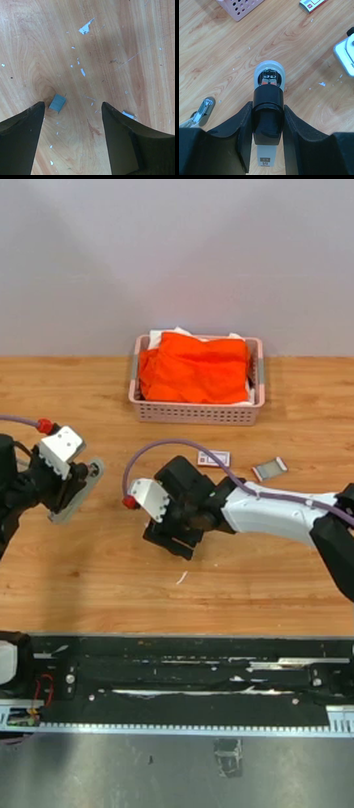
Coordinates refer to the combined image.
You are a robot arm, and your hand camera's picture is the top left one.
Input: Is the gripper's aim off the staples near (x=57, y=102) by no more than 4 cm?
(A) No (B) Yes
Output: (B) Yes
